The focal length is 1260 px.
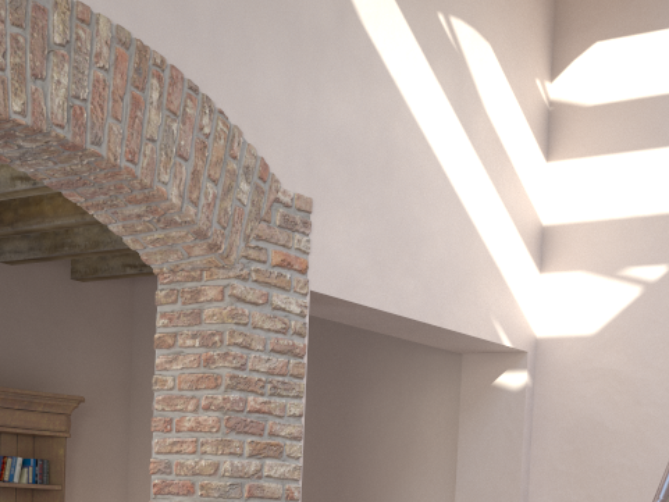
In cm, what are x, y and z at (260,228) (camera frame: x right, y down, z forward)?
(-27, -7, 483)

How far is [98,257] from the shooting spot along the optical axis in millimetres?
7814

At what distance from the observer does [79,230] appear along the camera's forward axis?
7137mm

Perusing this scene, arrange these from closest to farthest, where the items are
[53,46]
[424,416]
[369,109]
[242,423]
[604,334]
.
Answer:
1. [53,46]
2. [242,423]
3. [369,109]
4. [604,334]
5. [424,416]

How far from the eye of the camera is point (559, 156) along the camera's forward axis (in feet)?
21.9

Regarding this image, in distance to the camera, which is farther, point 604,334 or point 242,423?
point 604,334

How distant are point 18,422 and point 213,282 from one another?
9.36 feet

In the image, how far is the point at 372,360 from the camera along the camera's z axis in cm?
713

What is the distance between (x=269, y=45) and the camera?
4.99 metres

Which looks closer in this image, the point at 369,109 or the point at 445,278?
the point at 369,109

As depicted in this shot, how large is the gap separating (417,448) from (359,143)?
2.07 meters

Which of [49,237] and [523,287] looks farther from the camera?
[49,237]

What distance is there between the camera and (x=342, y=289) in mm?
5228

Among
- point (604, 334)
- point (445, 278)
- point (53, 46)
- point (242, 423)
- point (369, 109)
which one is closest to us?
point (53, 46)

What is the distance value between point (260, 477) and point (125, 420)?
3620mm

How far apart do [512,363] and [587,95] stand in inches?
53.2

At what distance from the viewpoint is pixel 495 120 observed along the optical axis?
6306 millimetres

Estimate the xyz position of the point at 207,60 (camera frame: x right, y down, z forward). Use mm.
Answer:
(-429, -619, 4710)

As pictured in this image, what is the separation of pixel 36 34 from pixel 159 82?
0.51 m

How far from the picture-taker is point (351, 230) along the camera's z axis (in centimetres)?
530

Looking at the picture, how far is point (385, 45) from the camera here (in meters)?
5.60

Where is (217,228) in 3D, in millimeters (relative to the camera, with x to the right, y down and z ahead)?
(-408, -66, 4650)

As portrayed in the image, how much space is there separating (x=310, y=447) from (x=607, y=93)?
2460 millimetres
